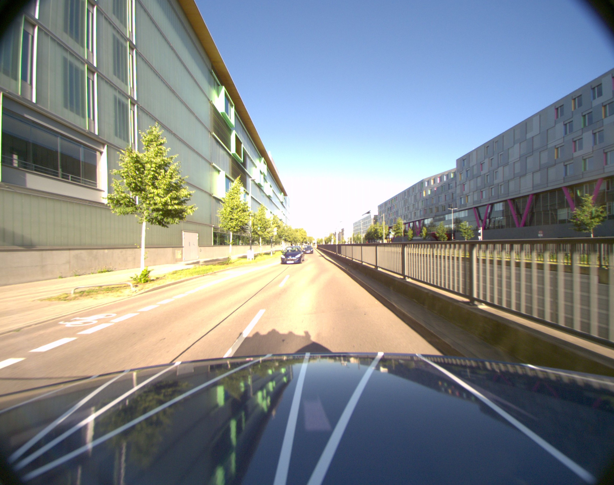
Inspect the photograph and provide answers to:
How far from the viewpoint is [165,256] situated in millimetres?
16856

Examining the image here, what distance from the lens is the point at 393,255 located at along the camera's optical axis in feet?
20.9

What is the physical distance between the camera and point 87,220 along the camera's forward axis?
11152mm

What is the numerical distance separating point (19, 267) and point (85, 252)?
253 cm

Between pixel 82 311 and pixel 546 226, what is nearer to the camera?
pixel 82 311

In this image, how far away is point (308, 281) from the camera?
10.0 m

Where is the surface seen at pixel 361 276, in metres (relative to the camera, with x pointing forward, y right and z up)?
(10.03, 2.46, -1.45)

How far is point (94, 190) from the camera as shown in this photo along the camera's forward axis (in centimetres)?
1152

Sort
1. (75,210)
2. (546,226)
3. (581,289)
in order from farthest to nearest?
(546,226), (75,210), (581,289)

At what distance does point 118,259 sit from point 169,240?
16.0 feet

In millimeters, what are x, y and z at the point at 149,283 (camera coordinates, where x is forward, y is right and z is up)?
(9435, -6956, -1701)

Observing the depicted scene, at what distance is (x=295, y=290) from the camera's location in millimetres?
8017

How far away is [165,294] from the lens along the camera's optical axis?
8.12 meters

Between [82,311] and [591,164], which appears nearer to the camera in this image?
[82,311]

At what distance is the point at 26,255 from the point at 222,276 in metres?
7.63

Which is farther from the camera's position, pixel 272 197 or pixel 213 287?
pixel 272 197

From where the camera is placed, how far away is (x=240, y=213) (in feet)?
56.5

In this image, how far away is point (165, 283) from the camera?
393 inches

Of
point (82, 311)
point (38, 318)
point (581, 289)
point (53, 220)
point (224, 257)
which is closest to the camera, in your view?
point (38, 318)

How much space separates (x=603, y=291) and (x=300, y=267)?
45.4 ft

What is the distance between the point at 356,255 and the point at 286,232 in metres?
36.6

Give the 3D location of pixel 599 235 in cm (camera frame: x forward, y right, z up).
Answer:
(3471, 4689, 155)

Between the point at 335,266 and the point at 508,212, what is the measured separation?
59.0 meters
